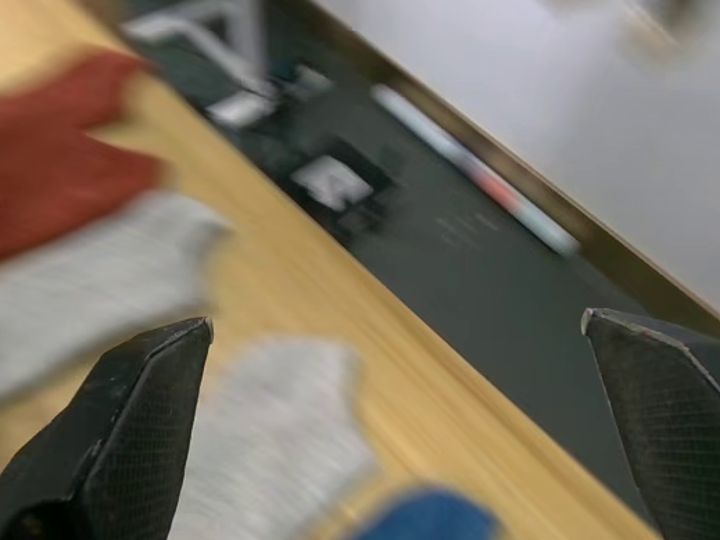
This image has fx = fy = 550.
Range to pixel 233,156 (inches)? 16.8 in
Estimate the depth separation of pixel 100,104 relative to pixel 208,297. (Unit: inches) 3.6 in
depth from camera for pixel 294,532
(Unit: inches) 10.4 in
Is pixel 335,457 further back in the scene than pixel 149,102? Write 1 for yes and 0 for no. 0
Quick one: depth of pixel 113,403 (inches)? 2.6 in
how far is it pixel 208,297 to pixel 149,102
(Unit: inches) 8.4 in
